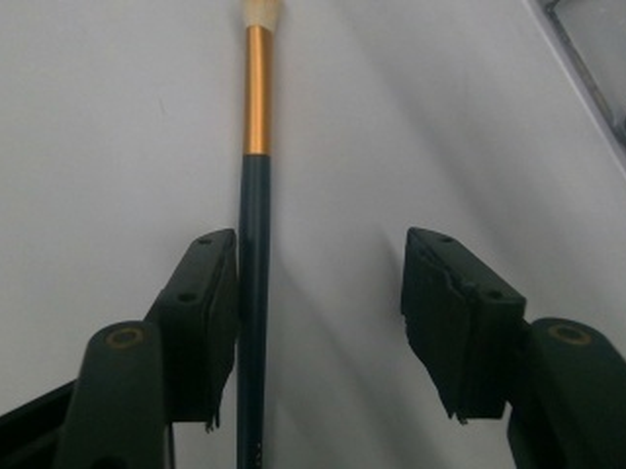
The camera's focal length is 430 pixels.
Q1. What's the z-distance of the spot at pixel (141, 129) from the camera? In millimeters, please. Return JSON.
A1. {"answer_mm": 116}

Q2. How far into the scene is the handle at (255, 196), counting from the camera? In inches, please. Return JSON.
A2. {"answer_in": 4.3}

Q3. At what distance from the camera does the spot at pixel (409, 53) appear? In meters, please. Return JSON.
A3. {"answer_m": 0.119}

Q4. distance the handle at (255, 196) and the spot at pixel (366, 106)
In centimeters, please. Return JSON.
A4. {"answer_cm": 4.0}

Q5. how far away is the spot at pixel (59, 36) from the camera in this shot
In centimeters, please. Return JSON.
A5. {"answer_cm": 11.8}

